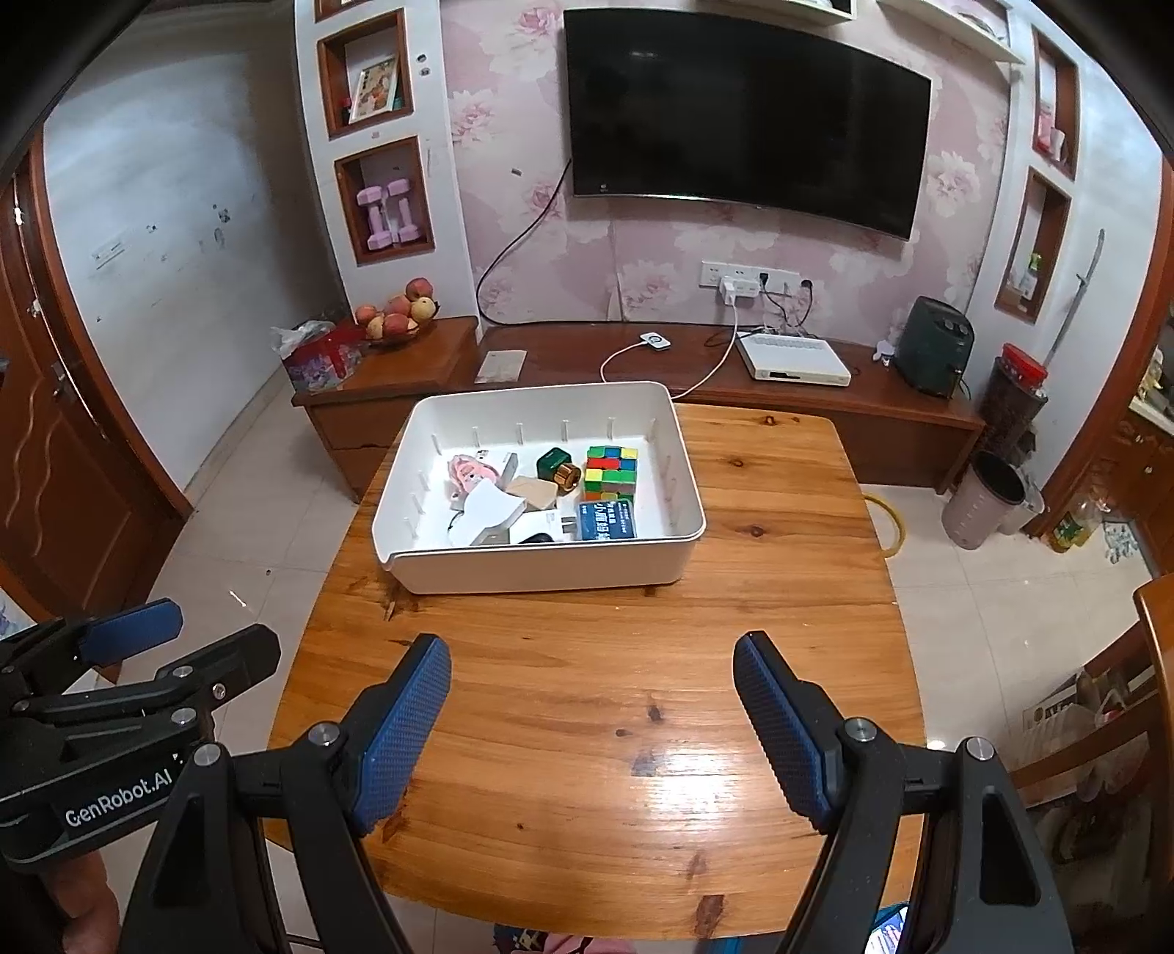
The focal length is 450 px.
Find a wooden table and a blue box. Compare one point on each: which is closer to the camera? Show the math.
Wooden table: pixel (588, 698), depth ≈ 37.8 cm
Blue box: pixel (607, 522), depth ≈ 46.0 cm
Comparison: 37.8 < 46.0
Closer to the camera: wooden table
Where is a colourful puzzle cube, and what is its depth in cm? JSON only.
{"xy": [611, 472], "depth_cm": 47.6}
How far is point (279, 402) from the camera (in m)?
1.961
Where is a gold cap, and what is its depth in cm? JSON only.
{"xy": [568, 478], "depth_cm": 51.5}
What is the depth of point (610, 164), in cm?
97.2
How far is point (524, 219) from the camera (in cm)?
115.5
